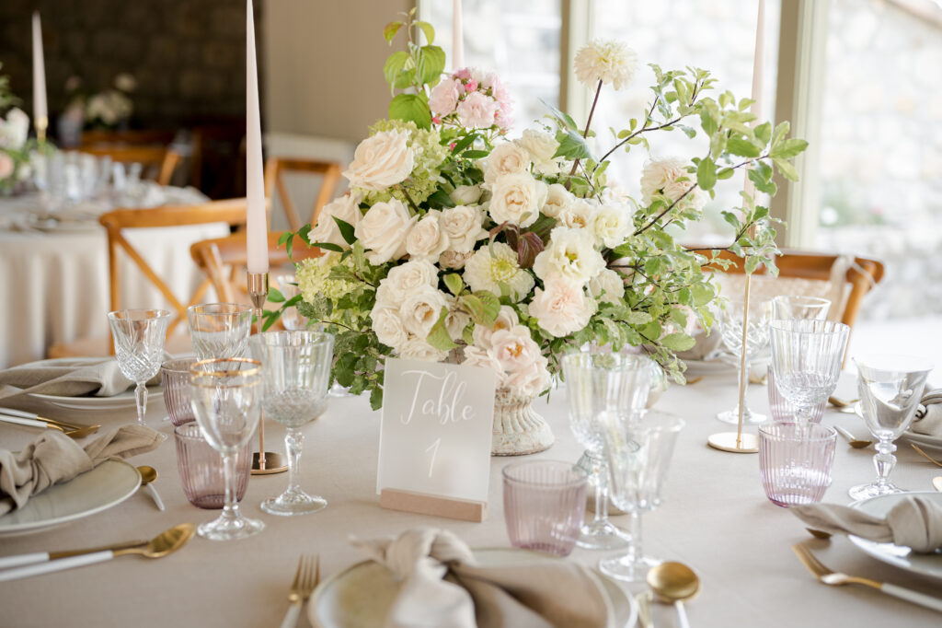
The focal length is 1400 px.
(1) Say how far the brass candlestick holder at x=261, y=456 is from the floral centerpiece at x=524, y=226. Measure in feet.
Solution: around 1.3ft
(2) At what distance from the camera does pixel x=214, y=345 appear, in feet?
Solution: around 5.2ft
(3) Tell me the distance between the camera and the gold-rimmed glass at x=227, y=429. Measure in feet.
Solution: around 4.3ft
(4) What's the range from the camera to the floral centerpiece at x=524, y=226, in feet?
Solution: around 4.7ft
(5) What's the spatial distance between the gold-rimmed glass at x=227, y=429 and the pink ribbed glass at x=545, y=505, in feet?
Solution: around 1.0ft
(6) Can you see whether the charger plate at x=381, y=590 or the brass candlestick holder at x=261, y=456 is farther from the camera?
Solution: the brass candlestick holder
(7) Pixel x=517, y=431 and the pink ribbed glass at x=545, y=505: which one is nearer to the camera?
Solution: the pink ribbed glass at x=545, y=505
